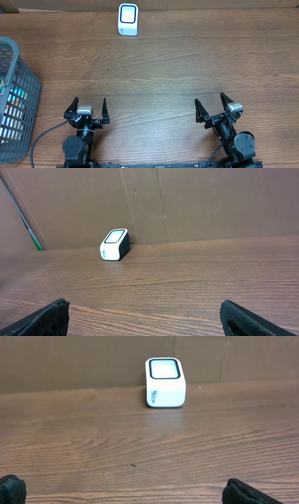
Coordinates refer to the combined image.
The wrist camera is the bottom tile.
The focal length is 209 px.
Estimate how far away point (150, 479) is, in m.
0.32
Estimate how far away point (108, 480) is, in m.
0.32
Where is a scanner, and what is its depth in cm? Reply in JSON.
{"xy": [164, 381], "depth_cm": 48.2}
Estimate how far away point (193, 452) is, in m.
0.36
